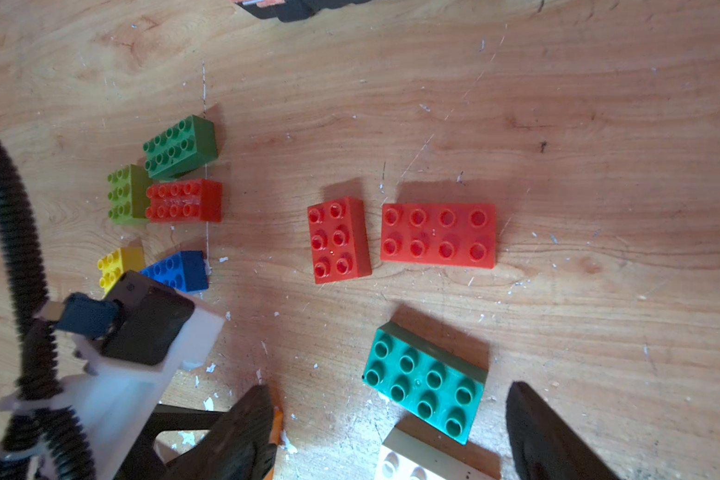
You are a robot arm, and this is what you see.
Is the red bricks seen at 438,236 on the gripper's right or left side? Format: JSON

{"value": "right"}

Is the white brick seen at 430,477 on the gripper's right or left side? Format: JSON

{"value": "right"}

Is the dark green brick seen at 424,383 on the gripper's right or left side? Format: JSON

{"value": "right"}

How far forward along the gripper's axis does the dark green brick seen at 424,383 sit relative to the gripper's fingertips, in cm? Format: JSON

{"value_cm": 5.3}

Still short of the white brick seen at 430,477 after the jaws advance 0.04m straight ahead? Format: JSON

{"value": false}

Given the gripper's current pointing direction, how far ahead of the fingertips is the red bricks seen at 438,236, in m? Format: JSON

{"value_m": 0.088}

